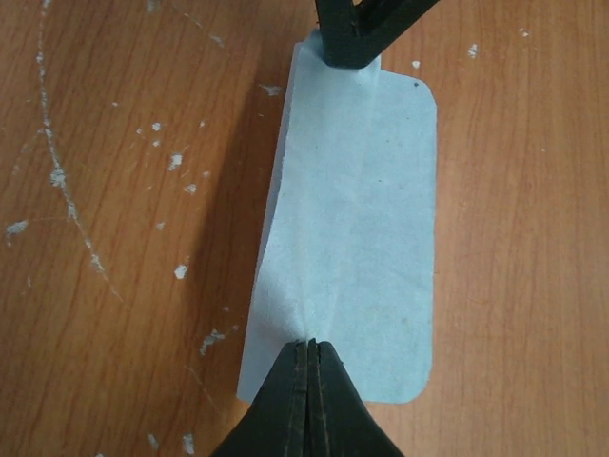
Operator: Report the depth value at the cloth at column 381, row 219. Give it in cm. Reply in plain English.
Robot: Around 14.5 centimetres.
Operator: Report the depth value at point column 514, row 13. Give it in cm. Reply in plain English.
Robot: Around 18.3 centimetres.
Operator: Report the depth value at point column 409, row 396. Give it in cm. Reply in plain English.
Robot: Around 13.7 centimetres.
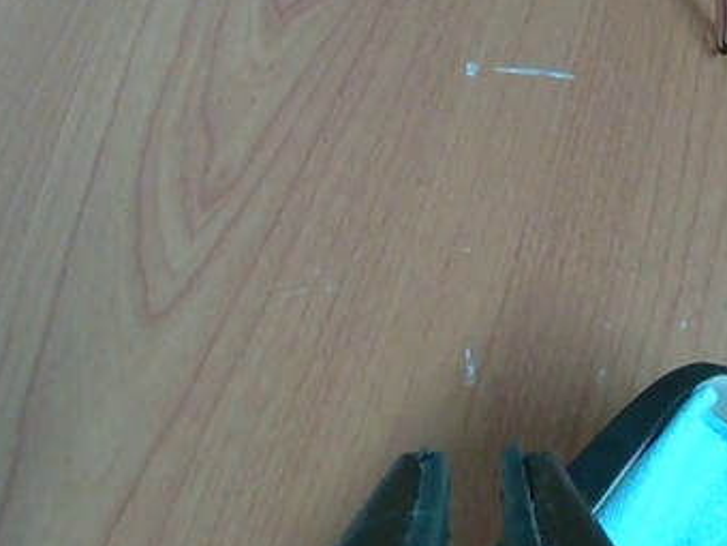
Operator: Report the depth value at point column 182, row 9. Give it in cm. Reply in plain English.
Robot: Around 26.4 centimetres.
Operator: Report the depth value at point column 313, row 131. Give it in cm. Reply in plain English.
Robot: Around 25.0 centimetres.
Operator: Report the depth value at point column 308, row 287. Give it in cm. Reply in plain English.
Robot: Around 23.7 centimetres.
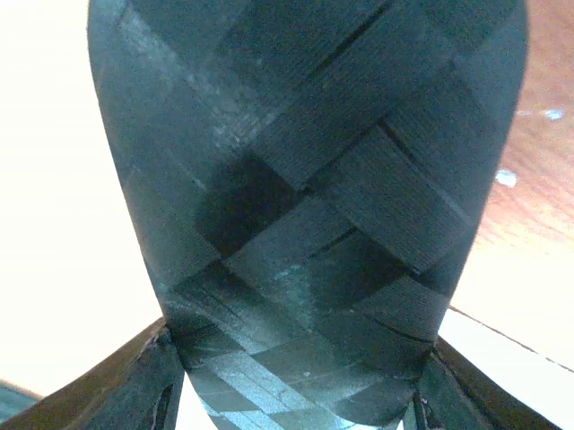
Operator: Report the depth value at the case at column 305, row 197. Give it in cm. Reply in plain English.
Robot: Around 5.4 centimetres.
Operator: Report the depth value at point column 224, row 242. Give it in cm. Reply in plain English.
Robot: Around 6.1 centimetres.
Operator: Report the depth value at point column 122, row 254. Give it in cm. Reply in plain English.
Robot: Around 13.1 centimetres.
